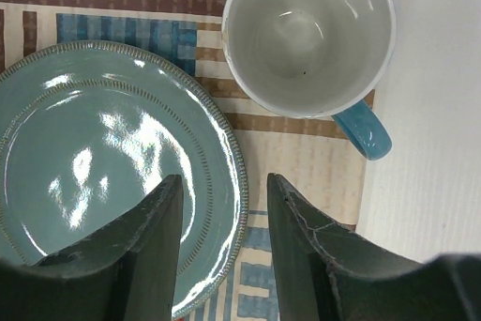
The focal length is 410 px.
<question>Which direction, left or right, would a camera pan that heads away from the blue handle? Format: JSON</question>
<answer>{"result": "left"}</answer>
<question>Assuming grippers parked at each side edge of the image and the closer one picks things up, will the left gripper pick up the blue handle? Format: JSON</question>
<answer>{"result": "no"}</answer>
